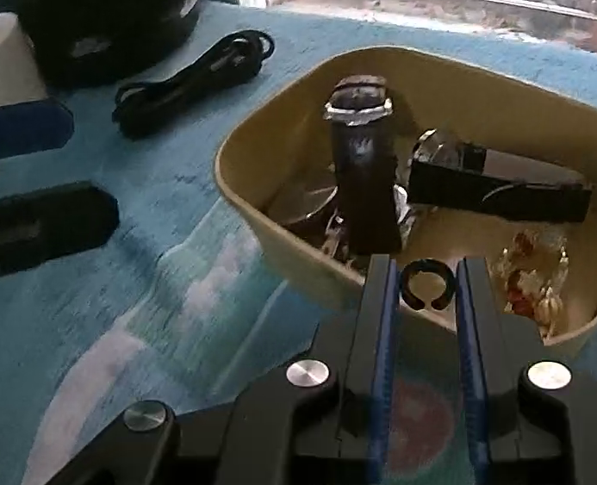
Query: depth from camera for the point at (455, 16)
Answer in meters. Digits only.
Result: 1.636
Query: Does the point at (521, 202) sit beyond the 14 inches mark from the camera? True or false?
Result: False
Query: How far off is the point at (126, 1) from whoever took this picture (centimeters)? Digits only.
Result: 32.7
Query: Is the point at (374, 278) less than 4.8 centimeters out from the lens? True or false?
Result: False
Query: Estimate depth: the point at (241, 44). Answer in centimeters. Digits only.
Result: 33.2
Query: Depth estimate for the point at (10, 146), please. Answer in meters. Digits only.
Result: 0.176
